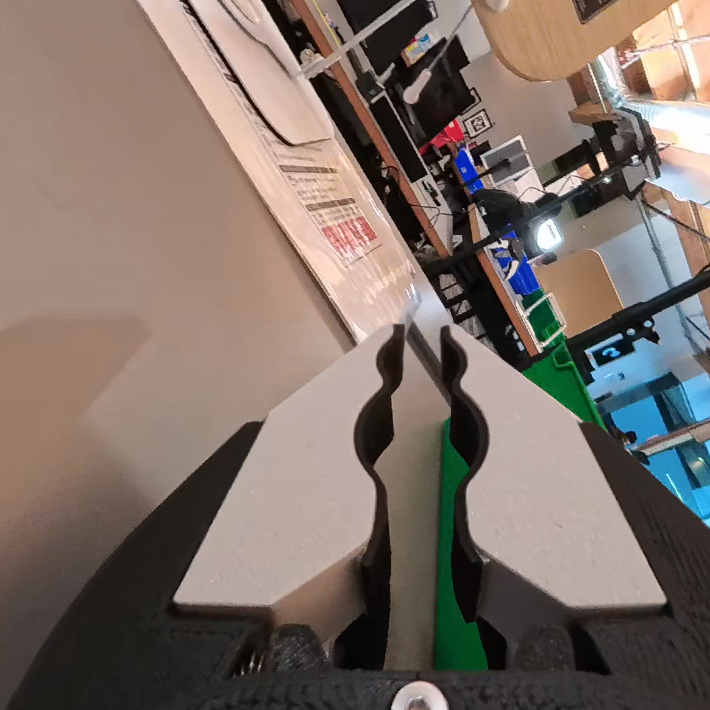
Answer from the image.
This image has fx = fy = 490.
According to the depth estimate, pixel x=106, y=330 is 14 cm from the camera.
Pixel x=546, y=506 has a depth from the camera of 7 cm.
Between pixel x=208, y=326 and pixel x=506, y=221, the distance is 327 cm.
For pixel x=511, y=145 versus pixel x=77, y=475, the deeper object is pixel x=511, y=145.
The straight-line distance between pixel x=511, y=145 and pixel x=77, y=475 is 367 cm.
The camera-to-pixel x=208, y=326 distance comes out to 18 cm.
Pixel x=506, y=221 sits 315 cm from the camera.
